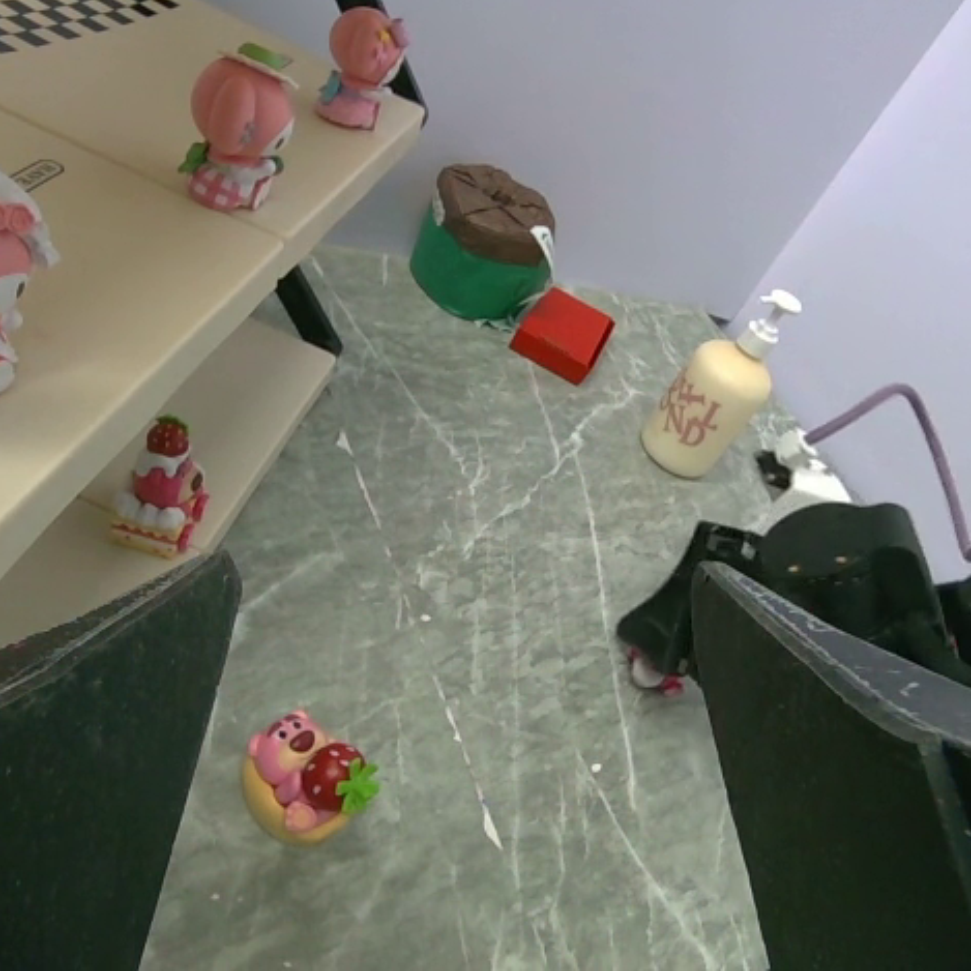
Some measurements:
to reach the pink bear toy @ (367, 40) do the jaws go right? No
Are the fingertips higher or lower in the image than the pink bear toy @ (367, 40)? The fingertips are lower in the image.
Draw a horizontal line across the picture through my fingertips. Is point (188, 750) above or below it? Point (188, 750) appears below the fingertips in the picture.
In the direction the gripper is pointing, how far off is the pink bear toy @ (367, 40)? That'd be 35.7cm.
